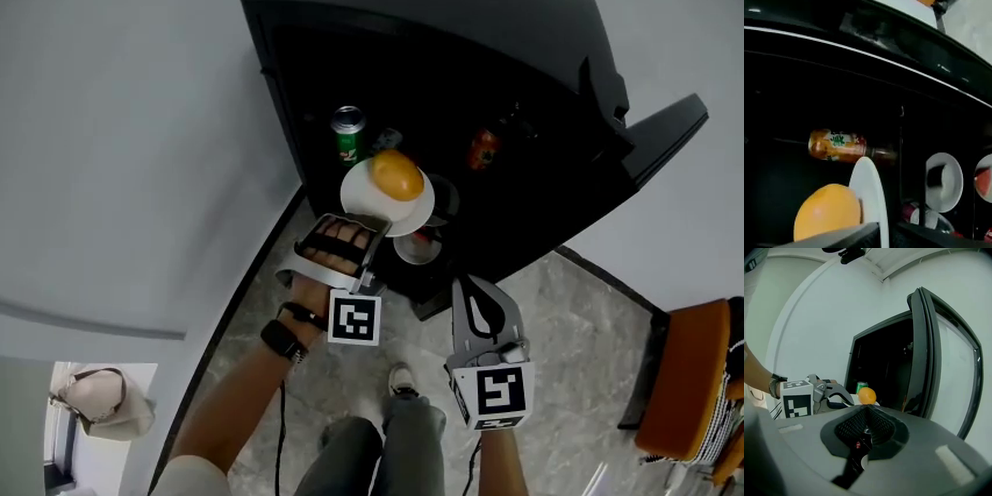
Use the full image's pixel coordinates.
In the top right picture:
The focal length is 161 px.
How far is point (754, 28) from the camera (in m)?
0.108
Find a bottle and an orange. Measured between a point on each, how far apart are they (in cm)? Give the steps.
Bottle: at (838, 145), depth ≈ 30.5 cm
Orange: at (827, 211), depth ≈ 14.1 cm
Difference in the image plane ≈ 6.7 cm
Depth difference = 30.5 − 14.1 = 16.4 cm
Straight-line distance = √(difference in the image plane² + depth difference²) = √(6.7² + 16.4²) = 17.7 cm
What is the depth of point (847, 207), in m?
0.149
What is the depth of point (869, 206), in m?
0.149
